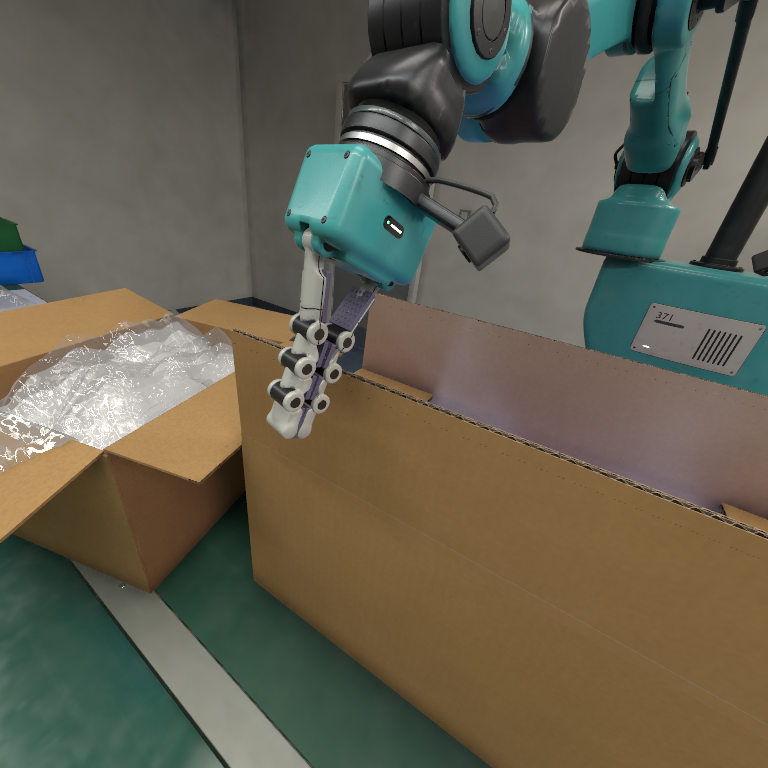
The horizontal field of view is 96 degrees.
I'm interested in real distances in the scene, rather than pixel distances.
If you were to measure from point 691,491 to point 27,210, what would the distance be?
361.3 cm

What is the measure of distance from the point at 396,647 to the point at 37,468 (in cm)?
42.1

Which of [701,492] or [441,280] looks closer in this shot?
[701,492]

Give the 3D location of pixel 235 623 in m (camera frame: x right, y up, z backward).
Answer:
(-0.199, -0.321, -0.464)

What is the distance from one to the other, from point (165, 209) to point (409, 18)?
3.667 m

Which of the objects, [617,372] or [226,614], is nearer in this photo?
[617,372]

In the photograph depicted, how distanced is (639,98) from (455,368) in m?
0.483

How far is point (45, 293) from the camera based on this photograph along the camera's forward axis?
8.382 ft

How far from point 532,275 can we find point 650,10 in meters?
2.154

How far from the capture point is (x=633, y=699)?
9.83 inches

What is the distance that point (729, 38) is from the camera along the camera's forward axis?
1.605 m

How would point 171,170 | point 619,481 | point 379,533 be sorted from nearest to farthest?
point 619,481, point 379,533, point 171,170

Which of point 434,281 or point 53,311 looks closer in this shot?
point 53,311

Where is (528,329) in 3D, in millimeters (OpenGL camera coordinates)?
(1050, 396, -2515)

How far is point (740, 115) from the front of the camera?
166.2cm

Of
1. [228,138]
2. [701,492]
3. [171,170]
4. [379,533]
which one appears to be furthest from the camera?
[228,138]

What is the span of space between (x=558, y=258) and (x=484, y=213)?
2467mm

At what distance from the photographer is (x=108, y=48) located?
7.842 feet

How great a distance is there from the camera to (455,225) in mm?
193

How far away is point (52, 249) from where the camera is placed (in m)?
2.505

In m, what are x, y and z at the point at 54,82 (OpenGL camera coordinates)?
(-2.133, 1.952, -2.240)

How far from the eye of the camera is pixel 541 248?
2.300 meters

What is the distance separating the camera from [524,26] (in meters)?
0.212
